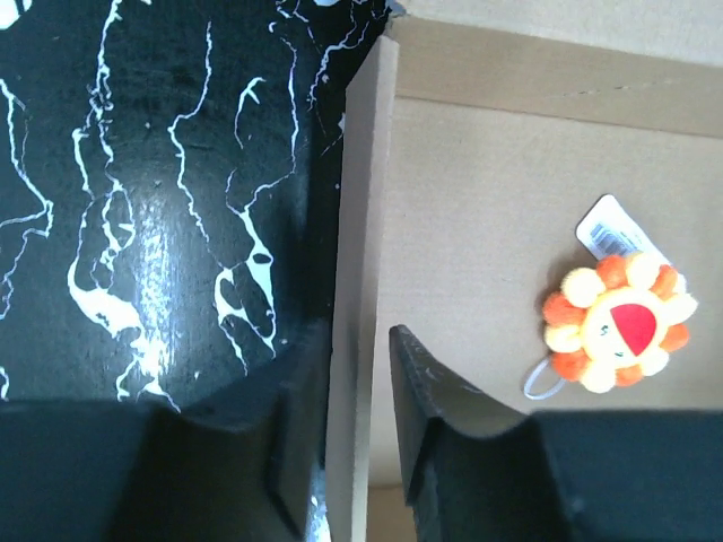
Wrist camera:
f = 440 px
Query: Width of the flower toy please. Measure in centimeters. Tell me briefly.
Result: The flower toy measures 7 centimetres across.
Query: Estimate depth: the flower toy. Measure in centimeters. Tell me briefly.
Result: The camera is separated from the flower toy by 20 centimetres.
